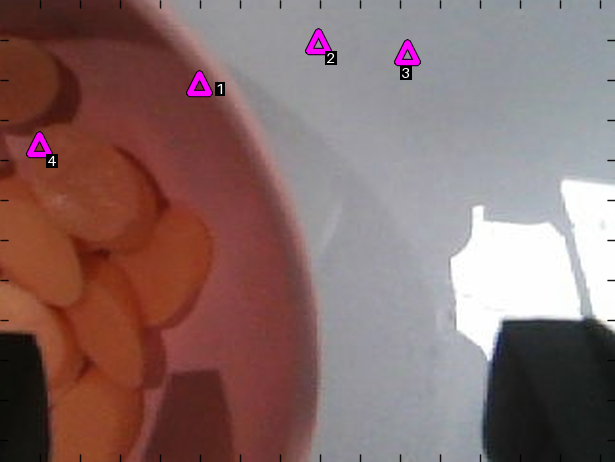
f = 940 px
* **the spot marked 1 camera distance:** 16.1 cm
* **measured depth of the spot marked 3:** 17.8 cm
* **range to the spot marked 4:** 17.4 cm
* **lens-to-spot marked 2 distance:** 17.8 cm
